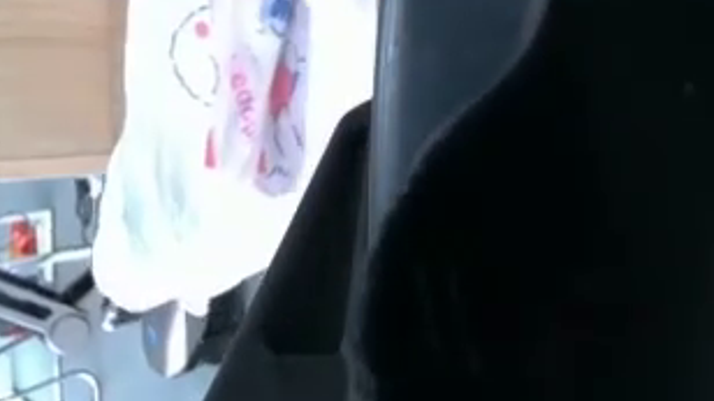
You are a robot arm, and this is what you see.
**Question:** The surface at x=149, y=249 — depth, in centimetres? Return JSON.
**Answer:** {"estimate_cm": 51.0}

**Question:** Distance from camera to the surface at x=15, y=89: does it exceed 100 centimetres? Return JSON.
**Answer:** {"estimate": false}

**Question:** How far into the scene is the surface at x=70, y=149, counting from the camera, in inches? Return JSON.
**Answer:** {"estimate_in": 33.0}

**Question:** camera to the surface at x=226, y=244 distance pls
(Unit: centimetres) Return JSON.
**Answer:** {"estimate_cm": 52.3}

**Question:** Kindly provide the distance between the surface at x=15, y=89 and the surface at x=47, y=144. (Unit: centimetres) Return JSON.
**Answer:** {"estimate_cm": 6.4}

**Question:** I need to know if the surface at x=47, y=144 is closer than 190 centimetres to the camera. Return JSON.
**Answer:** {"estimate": true}

